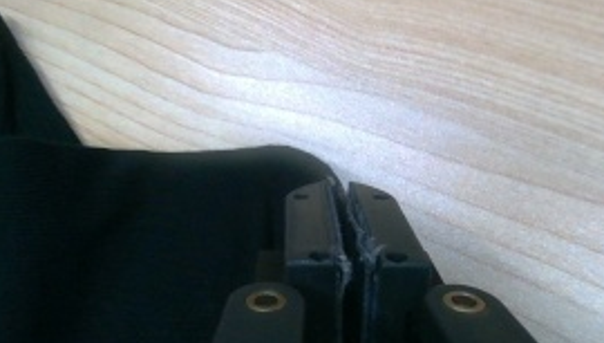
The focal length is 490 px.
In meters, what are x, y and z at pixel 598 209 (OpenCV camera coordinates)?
(0.075, 0.010, 0.125)

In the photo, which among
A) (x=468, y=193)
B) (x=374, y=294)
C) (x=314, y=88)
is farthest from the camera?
(x=314, y=88)

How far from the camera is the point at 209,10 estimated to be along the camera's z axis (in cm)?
17.5

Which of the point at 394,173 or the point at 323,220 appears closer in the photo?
the point at 323,220

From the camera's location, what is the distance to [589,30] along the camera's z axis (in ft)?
0.482

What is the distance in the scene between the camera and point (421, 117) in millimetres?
144

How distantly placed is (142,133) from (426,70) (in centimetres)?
9.2

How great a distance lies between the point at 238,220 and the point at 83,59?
95 mm

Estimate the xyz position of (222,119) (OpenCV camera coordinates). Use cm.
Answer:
(-2.5, -1.6, 15.5)

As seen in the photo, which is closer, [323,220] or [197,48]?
[323,220]

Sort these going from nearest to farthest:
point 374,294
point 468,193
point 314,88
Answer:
1. point 374,294
2. point 468,193
3. point 314,88

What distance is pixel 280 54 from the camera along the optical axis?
0.162 meters

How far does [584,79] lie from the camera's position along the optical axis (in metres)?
0.141

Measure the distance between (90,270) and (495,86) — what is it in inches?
4.98

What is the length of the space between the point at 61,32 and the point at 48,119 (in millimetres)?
38

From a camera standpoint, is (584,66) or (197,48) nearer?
(584,66)

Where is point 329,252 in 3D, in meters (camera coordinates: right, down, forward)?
(0.005, 0.013, 0.080)

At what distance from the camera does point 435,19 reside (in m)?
0.157

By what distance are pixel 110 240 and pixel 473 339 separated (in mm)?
105

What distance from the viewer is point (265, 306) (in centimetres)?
7.4

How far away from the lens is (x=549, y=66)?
14.4 cm

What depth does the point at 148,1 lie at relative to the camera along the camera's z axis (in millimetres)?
182

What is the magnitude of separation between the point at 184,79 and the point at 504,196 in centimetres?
10.6
